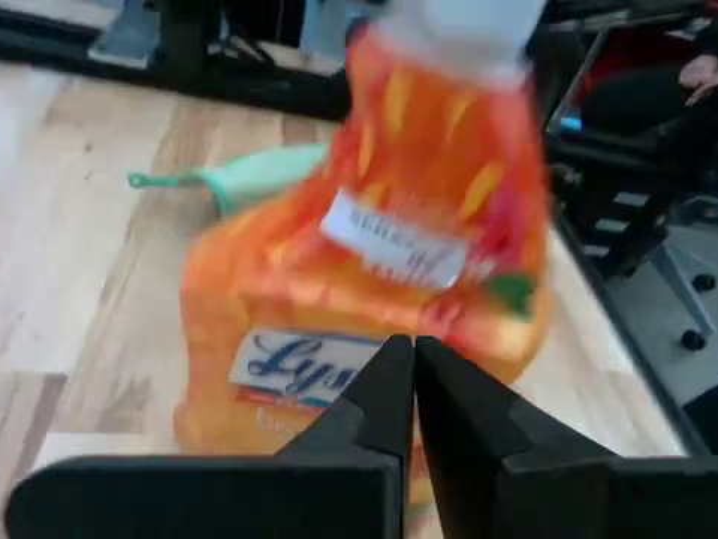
the surface at (578, 41) to the surface at (513, 452) dist: 26.6 cm.
viewer distance to the surface at (491, 382): 7.8 cm.
the surface at (144, 38) depth from viewpoint: 52.8 cm.
line length the surface at (144, 38) to the surface at (491, 382): 58.1 cm.
distance from camera to the surface at (513, 452): 5.7 cm.
distance from camera to the surface at (471, 294): 12.6 cm.
the surface at (355, 406) z distance from camera: 6.9 cm.
the surface at (573, 300) distance to camera: 41.4 cm.
